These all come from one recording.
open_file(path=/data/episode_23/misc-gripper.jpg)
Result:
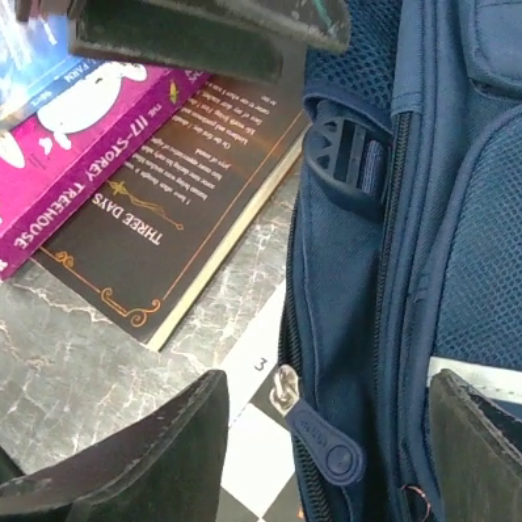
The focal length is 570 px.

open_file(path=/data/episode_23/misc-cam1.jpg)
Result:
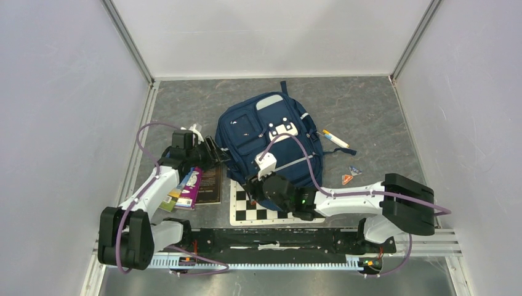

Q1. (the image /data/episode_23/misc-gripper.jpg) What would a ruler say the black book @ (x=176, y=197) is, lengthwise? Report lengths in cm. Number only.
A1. 16.8

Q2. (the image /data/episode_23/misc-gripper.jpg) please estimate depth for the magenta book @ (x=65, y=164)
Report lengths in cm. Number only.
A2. 28.5

